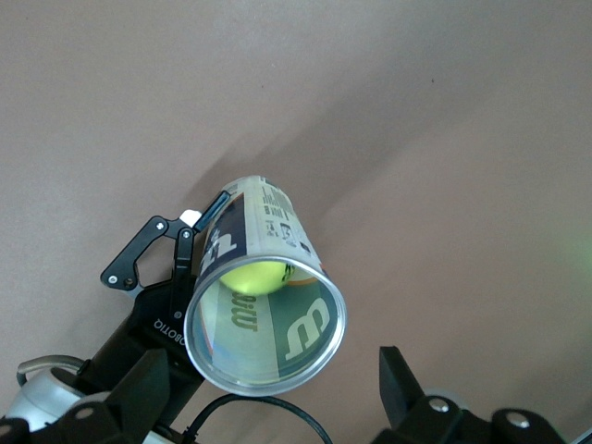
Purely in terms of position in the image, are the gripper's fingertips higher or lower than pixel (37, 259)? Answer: lower
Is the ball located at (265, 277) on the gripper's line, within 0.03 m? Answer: yes
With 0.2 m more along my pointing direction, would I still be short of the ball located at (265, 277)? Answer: no
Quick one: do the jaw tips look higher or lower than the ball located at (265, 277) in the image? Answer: lower
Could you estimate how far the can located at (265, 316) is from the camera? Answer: about 0.234 m
